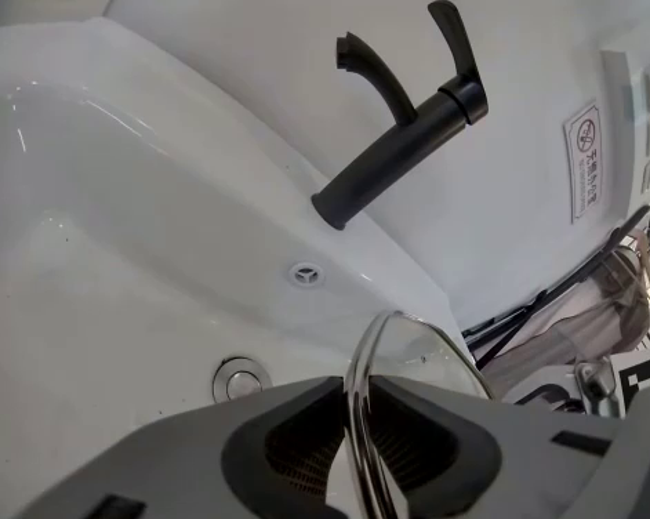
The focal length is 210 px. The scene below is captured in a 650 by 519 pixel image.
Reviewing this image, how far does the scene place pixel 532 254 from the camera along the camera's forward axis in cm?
34.0

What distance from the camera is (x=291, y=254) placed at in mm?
170

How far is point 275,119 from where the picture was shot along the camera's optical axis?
0.219 metres

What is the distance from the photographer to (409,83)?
0.195m

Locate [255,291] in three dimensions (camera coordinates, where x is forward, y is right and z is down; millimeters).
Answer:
(186, -63, 29)

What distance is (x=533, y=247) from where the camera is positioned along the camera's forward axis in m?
0.330

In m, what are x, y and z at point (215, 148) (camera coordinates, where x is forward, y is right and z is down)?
(0.143, -0.084, -0.084)

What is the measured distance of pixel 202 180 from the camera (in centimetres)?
12.9

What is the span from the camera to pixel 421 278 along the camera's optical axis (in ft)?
1.081

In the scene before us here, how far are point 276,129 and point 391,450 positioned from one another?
0.974ft

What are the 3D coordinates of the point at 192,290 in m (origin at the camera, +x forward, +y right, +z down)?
(0.172, -0.119, 0.026)

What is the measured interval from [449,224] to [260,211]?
11.81 inches

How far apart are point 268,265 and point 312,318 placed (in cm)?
7.8

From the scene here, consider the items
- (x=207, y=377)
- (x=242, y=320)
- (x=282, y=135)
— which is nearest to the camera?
(x=207, y=377)

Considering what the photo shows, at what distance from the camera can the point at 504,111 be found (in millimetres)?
196

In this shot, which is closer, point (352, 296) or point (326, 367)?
point (352, 296)

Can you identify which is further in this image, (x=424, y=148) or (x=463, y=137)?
(x=463, y=137)

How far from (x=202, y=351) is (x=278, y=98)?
26.8cm

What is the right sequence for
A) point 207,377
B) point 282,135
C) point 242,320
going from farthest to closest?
point 282,135 → point 242,320 → point 207,377

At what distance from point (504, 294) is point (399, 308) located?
1.355ft

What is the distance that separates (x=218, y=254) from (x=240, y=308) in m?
0.061

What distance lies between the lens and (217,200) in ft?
0.452

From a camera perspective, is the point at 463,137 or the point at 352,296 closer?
the point at 352,296
